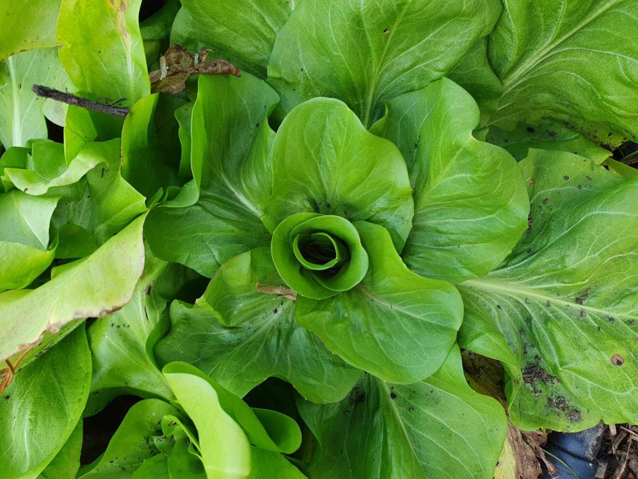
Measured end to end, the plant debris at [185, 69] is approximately 59 mm.
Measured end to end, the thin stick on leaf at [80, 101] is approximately 61 mm.
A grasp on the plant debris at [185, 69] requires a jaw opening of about 30 mm.
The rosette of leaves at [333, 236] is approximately 241 mm in width.
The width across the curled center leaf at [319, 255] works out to 55 mm.
